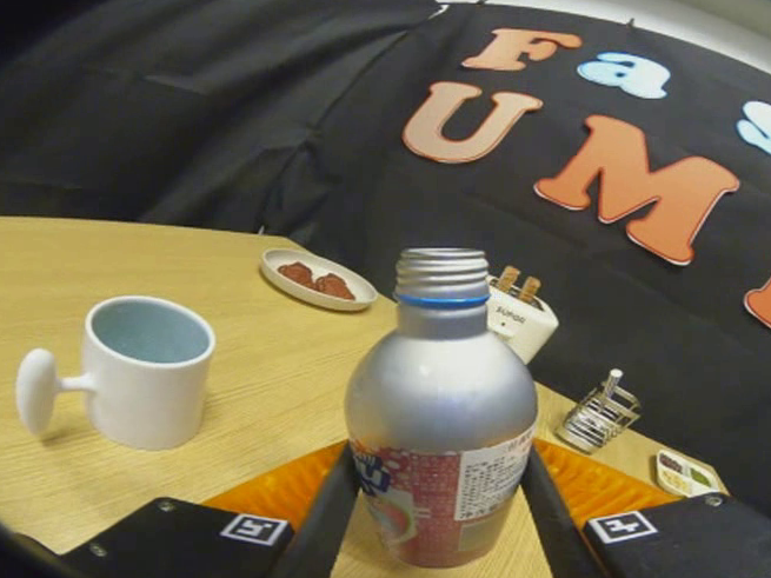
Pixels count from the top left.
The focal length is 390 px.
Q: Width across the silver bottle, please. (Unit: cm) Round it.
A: 6 centimeters
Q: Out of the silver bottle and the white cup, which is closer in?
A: the silver bottle
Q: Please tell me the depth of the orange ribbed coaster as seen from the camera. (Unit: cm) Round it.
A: 10 centimeters
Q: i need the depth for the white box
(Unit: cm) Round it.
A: 47 centimeters
